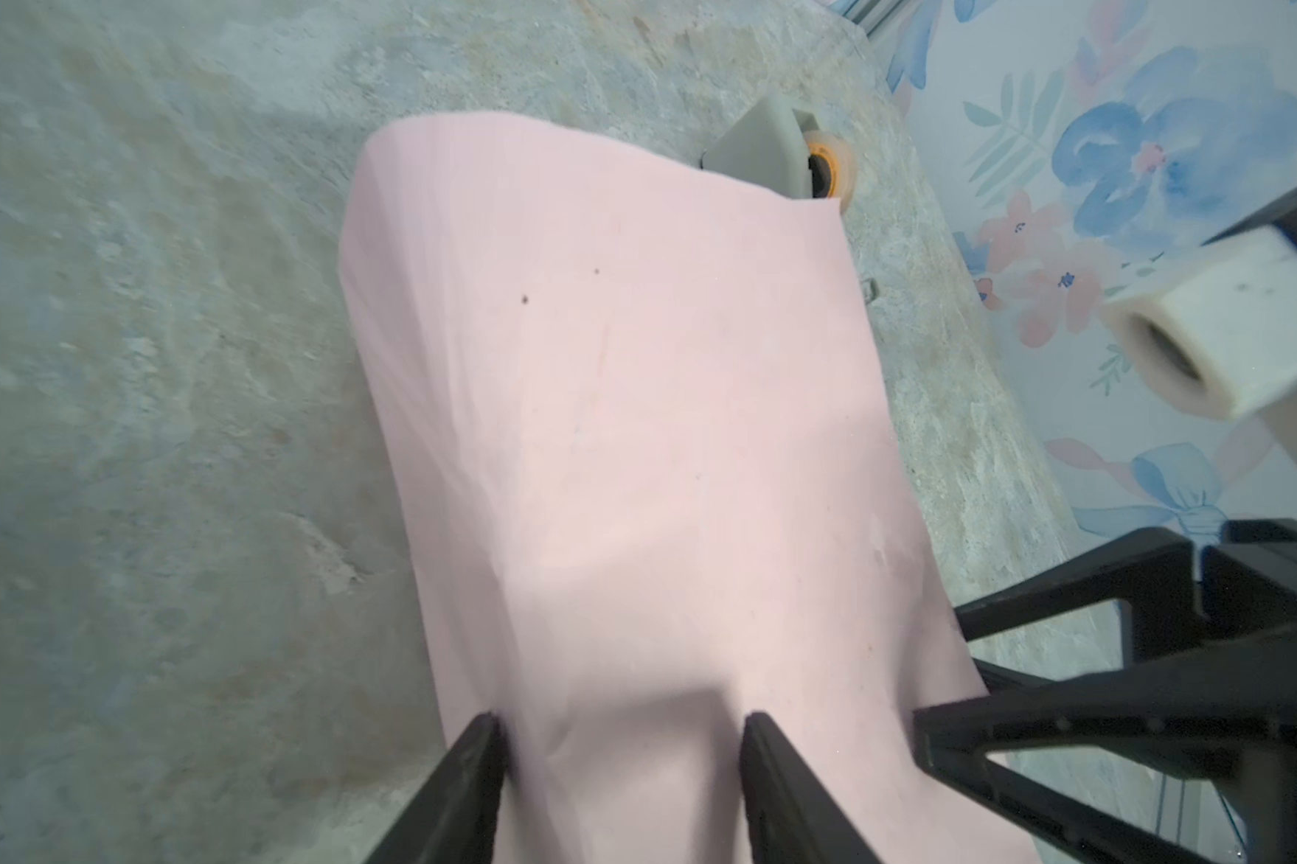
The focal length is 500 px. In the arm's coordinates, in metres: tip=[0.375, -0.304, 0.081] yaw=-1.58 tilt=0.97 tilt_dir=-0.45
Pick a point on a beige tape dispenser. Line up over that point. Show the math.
Beige tape dispenser: pixel (765, 145)
Where the gripper would land: (623, 740)
Gap right in the picture ~ 0.103 m
Gap up in the picture ~ 0.244 m
Picture right, in the arm's axes = (cos(yaw), sin(yaw)) = (cos(-1.58), sin(-1.58)) = (-0.009, -1.000)
Picture up, in the arm's axes = (-sin(yaw), cos(yaw)) = (1.000, -0.009)
Move = gap right * picture right + gap up * picture up = 0.103 * (-0.009, -1.000) + 0.244 * (1.000, -0.009) = (0.243, -0.105) m
New position = tip + move = (0.375, -0.304) + (0.243, -0.105) = (0.618, -0.409) m
Length of the move = sqrt(0.243**2 + (-0.105)**2) = 0.265 m
Lined up already (within 0.02 m)? 0.265 >= 0.02, so no
